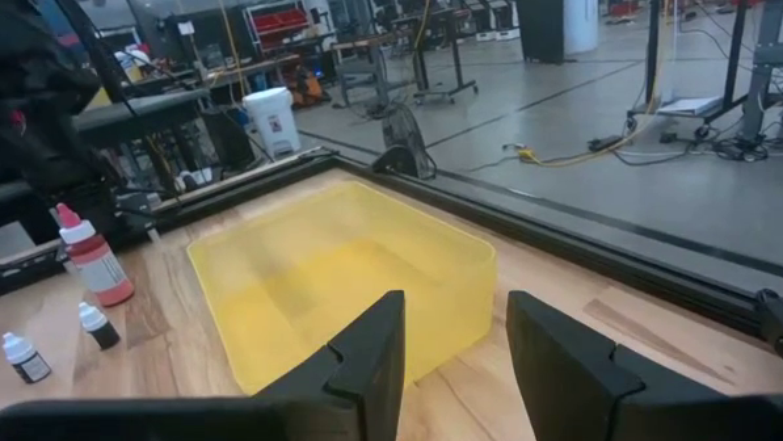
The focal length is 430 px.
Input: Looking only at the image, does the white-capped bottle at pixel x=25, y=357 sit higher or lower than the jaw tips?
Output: lower
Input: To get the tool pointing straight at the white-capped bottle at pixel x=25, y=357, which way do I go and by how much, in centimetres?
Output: left 35.0 centimetres and down 17.4 centimetres
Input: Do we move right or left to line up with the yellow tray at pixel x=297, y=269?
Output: left
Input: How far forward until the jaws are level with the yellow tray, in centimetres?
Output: about 32.5 centimetres
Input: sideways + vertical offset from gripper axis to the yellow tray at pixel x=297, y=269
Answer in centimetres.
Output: left 14.2 centimetres and down 14.5 centimetres
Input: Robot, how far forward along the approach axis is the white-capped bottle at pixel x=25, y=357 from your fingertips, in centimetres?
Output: about 20.7 centimetres
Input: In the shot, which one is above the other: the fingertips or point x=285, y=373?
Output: the fingertips
